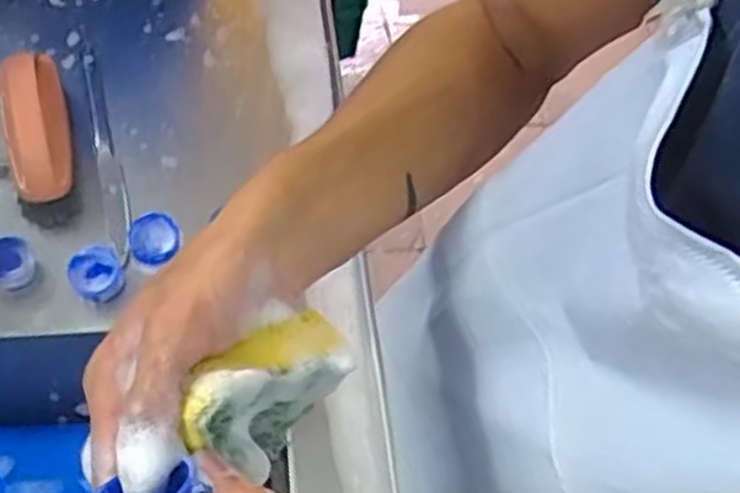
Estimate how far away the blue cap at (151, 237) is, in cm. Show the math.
Edges: (154, 211), (154, 269)
True span ≈ 4.5 cm
Span in the image = 269 − 211 = 58 px
Focal length ≈ 860 px
Distance from the camera = focal length × true span ÷ span in the image = 860 × 4.5 ÷ 58 = 66.7 cm
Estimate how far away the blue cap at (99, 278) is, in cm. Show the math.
Edges: (96, 244), (96, 304)
True span ≈ 4.6 cm
Span in the image = 304 − 244 = 60 px
Distance from the camera = focal length × true span ÷ span in the image = 860 × 4.6 ÷ 60 = 65.9 cm
